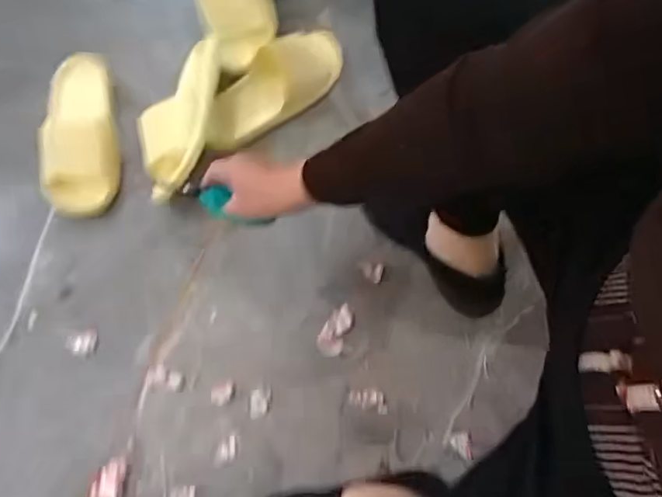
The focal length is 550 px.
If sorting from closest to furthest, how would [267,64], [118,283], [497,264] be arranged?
[497,264], [118,283], [267,64]

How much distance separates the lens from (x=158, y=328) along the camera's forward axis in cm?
73.0

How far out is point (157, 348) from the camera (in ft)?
2.367

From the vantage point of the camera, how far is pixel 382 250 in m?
0.764

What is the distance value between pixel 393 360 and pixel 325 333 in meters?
0.096

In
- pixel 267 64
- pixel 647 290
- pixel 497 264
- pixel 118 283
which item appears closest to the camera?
pixel 647 290

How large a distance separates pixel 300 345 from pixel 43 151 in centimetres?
44.7

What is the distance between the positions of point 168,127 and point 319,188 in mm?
359

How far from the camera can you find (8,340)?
726 millimetres

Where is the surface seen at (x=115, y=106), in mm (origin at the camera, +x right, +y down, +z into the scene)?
(-309, -203, 782)

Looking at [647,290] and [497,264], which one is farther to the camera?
[497,264]

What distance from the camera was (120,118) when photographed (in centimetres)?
78.4

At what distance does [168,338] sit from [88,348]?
110 mm

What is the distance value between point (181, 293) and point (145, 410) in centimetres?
15.6

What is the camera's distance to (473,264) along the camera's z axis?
0.673 m

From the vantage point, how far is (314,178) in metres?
0.495

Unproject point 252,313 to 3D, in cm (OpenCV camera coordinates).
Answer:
(-10.6, 8.8, 74.1)

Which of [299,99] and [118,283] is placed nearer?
[118,283]

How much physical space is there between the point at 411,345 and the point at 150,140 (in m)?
0.453

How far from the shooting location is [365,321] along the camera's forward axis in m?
0.726

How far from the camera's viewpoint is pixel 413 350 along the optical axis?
2.359ft

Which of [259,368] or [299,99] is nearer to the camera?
[259,368]

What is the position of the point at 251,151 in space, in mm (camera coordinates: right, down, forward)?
(-118, -145, 813)
